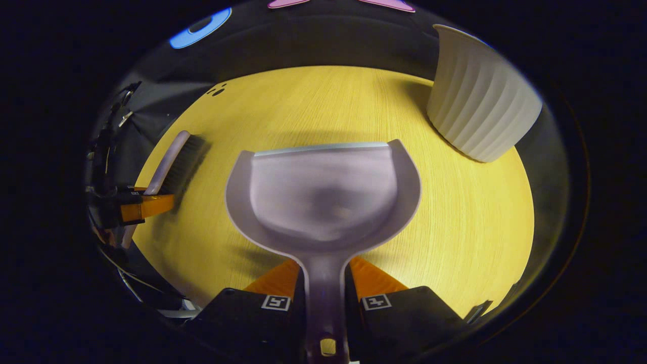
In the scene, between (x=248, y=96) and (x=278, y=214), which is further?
(x=248, y=96)

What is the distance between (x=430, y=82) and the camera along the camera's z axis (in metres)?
0.323

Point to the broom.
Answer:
(176, 159)

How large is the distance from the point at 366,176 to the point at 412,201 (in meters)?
0.062

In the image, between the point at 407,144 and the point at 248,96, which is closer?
the point at 407,144

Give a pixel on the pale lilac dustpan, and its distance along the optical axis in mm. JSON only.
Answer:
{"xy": [324, 194], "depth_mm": 179}

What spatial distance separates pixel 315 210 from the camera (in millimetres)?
173

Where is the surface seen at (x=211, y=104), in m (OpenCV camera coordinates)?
(-0.366, -0.300, 0.362)

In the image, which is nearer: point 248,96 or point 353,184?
point 353,184

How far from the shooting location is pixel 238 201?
160 millimetres

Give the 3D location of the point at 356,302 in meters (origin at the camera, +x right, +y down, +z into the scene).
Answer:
(0.019, 0.076, 0.069)

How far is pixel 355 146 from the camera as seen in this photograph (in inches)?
7.30

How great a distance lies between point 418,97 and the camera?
0.277m

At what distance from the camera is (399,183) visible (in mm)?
169

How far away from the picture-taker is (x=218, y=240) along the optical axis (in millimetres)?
177

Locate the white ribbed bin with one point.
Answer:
(480, 108)

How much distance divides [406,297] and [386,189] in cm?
13.3

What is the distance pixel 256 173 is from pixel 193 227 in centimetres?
15.4

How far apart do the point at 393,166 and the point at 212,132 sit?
14.45 inches

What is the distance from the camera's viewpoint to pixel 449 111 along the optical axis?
0.166 meters
